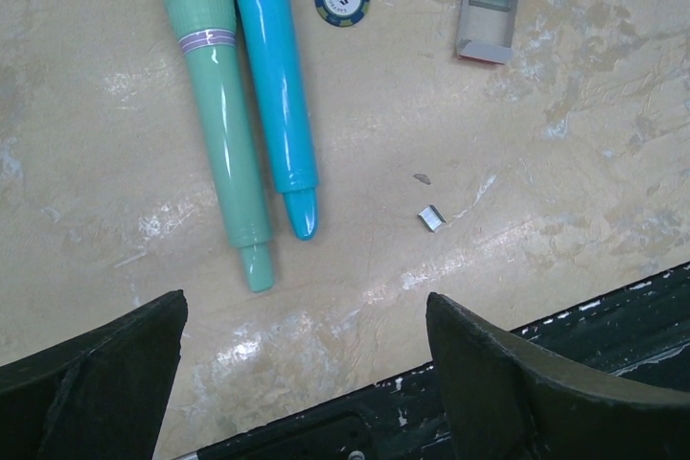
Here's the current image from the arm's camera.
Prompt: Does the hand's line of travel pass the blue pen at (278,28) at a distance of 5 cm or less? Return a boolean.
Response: True

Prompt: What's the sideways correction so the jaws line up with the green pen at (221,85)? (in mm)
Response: I'd say 60 mm left.

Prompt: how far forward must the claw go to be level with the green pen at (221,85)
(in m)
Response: I'd say 0.166 m.

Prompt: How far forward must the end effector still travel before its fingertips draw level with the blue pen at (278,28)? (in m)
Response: Roughly 0.194 m ahead of the tips.

